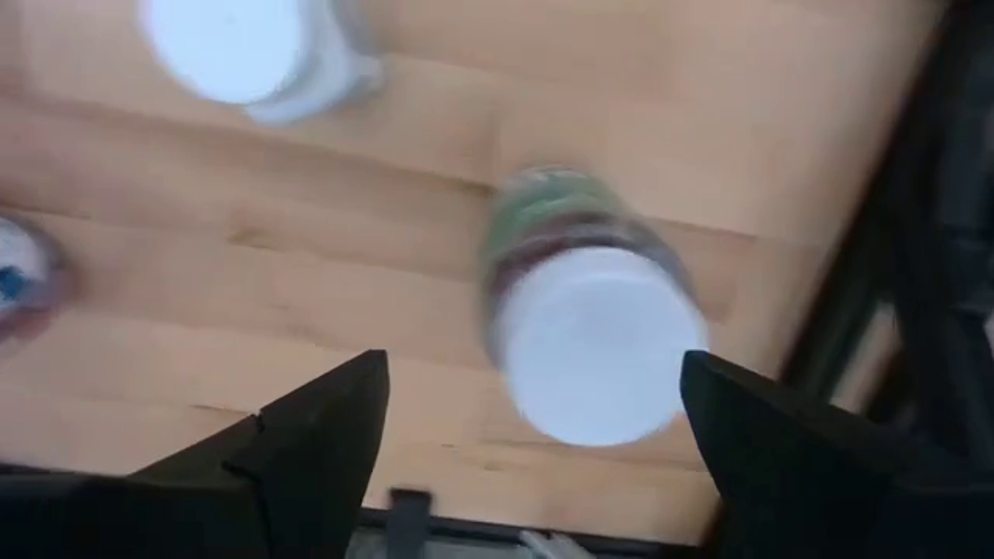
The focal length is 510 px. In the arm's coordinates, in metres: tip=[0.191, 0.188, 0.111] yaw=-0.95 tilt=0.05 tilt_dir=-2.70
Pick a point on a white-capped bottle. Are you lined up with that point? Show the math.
White-capped bottle: pixel (598, 329)
Going straight down, the gripper lands at: (535, 328)
Gap right in the image ≈ 0.016 m
Gap up in the image ≈ -0.002 m
Image right, in the arm's axes = (cos(yaw), sin(yaw)) = (cos(-0.95), sin(-0.95)) = (0.582, -0.813)
Image up, in the arm's axes = (-sin(yaw), cos(yaw)) = (0.813, 0.582)
Move = gap right × image right + gap up × image up = 0.016 × (0.582, -0.813) + (-0.002) × (0.813, 0.582) = (0.008, -0.014) m
New position = tip + move = (0.191, 0.188) + (0.008, -0.014) = (0.199, 0.174) m
Length of the move = √(0.008² + (-0.014)²) = 0.016 m
Lined up (within 0.02 m)? 0.016 < 0.02, so yes
